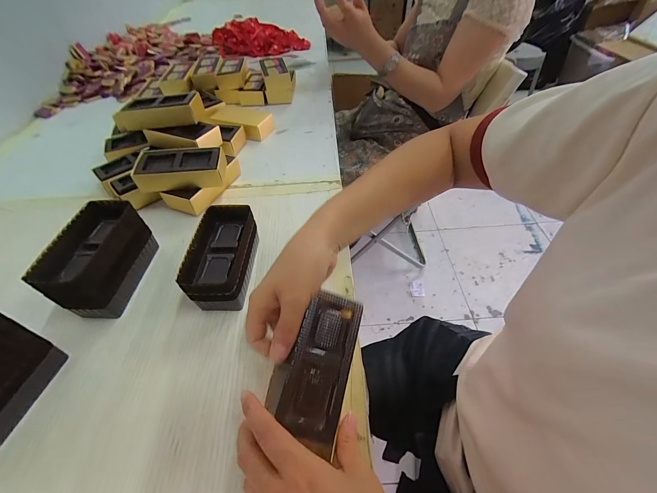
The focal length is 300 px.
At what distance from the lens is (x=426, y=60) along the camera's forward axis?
2.374 ft

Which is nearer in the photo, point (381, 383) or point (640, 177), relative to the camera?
point (640, 177)

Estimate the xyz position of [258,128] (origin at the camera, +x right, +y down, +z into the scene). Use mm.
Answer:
(-131, -218, 553)

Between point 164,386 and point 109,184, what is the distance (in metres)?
0.34

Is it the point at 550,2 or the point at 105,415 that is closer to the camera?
the point at 105,415

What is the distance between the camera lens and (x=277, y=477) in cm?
18.3

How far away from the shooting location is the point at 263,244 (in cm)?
40.1

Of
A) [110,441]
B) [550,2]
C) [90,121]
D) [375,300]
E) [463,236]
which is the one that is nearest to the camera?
[110,441]

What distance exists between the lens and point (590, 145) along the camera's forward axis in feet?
0.69

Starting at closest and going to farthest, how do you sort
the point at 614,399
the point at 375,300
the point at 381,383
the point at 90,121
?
the point at 614,399, the point at 381,383, the point at 90,121, the point at 375,300

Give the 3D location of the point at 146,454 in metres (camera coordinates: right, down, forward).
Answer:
(-0.151, 0.172, 0.246)

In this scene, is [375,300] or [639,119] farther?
[375,300]

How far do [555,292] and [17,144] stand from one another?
3.021 feet

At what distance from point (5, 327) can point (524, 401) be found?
435mm

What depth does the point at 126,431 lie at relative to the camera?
0.26 metres

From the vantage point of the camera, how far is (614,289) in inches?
7.17

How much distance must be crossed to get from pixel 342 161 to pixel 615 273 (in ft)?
2.40

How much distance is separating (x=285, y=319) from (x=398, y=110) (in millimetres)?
767

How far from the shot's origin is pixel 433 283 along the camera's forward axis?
46.94 inches

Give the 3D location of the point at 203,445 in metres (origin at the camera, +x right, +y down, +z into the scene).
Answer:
(-0.105, 0.166, 0.249)

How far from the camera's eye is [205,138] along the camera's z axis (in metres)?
0.48

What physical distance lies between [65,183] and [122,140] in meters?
0.21

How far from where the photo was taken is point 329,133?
1.862 feet
